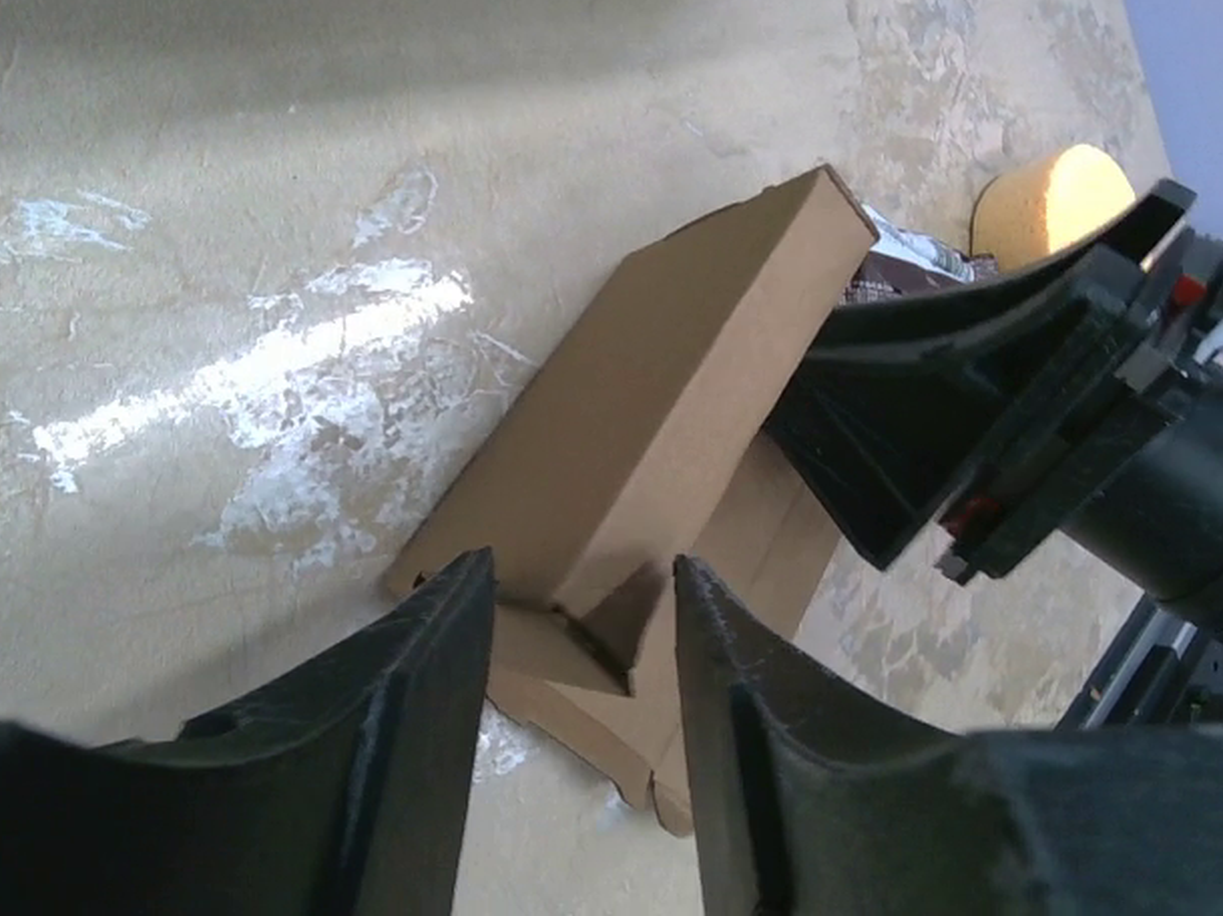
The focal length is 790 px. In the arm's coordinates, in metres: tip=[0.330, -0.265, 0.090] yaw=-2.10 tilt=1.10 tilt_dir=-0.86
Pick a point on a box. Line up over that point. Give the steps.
Box: at (627, 463)
Going straight down, the gripper lands at: (582, 569)
Offset right in the image ≈ 0.010 m
Offset up in the image ≈ 0.021 m
Image right, in the arm's axes = (cos(yaw), sin(yaw)) = (cos(-2.10), sin(-2.10)) = (-0.505, -0.863)
Image up, in the arm's axes = (-sin(yaw), cos(yaw)) = (0.863, -0.505)
Move = offset right × image right + offset up × image up = 0.010 × (-0.505, -0.863) + 0.021 × (0.863, -0.505) = (0.013, -0.019) m
Goal = tip + move = (0.330, -0.265) + (0.013, -0.019) = (0.343, -0.284) m
Length of the move = √(0.013² + (-0.019)²) = 0.023 m
Lined up to begin with (within 0.02 m)? 0.023 ≥ 0.02, so no
